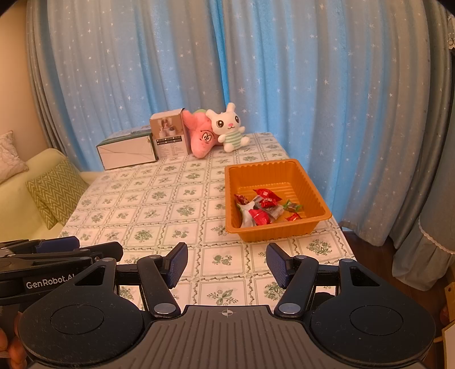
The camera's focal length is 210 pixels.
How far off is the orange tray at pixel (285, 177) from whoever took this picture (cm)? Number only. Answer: 61.5
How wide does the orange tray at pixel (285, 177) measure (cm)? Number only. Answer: 21.5
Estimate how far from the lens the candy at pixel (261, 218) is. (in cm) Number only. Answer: 44.1
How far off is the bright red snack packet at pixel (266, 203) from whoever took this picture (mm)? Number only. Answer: 497
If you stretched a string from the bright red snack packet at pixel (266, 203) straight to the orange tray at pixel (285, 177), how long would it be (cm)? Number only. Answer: 16.0
